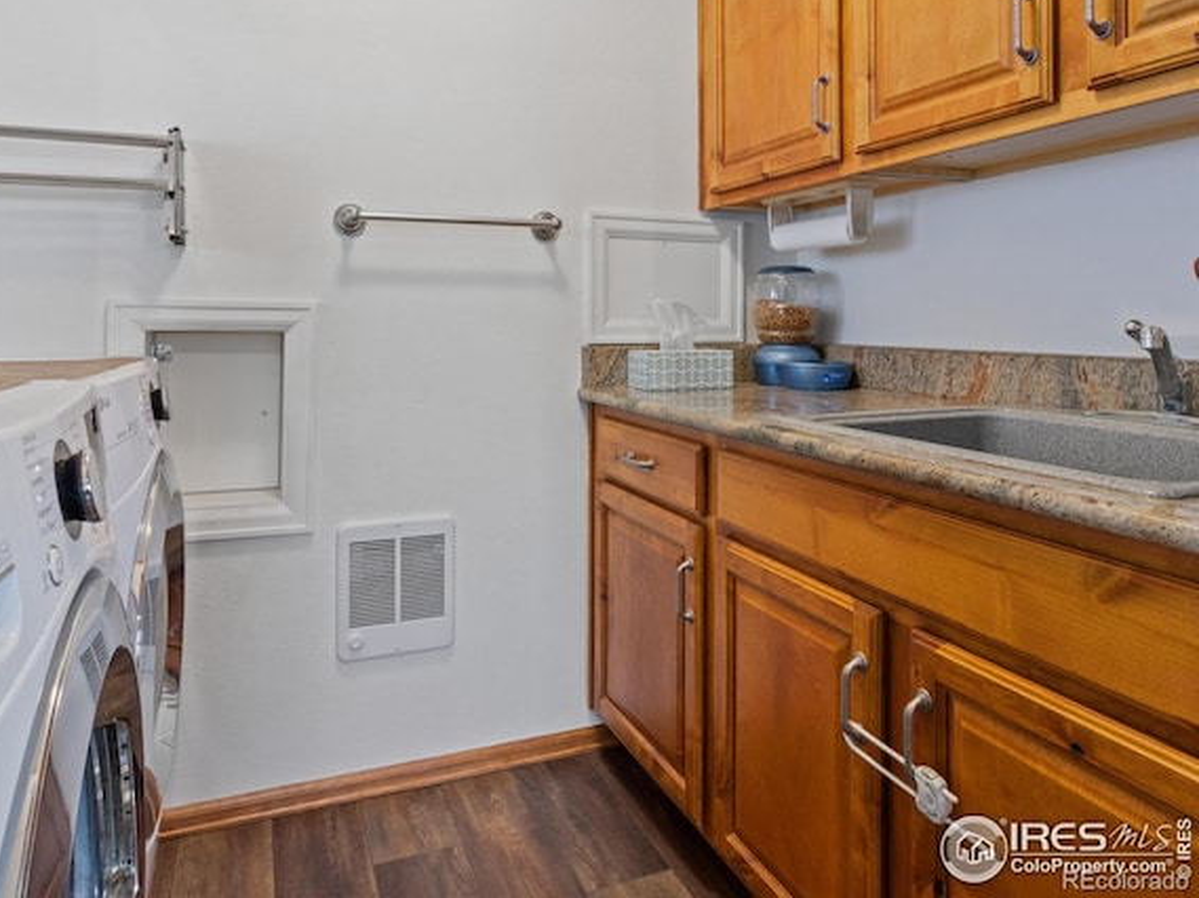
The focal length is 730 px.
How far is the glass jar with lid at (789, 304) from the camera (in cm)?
189.6
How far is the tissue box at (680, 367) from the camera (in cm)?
176.7
